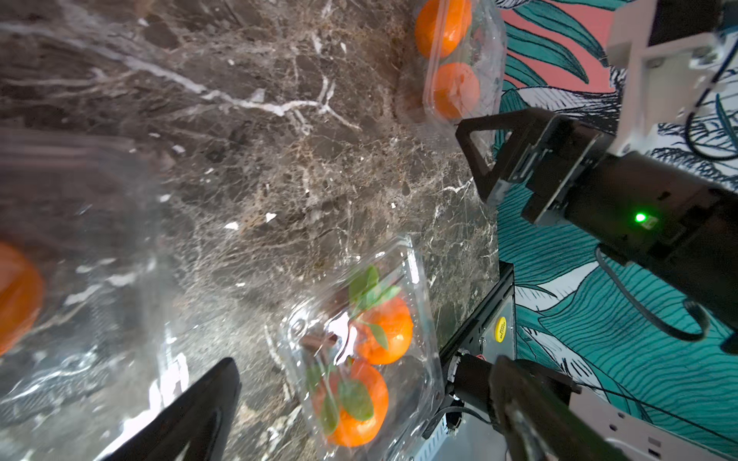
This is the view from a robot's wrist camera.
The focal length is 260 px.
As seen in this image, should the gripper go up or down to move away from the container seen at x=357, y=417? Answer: up
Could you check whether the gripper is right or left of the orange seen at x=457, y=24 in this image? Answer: left
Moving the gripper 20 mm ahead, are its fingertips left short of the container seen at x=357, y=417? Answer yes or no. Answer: yes
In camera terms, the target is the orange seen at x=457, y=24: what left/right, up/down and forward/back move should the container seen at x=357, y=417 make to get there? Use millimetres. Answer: right 102 mm; up 322 mm; forward 80 mm
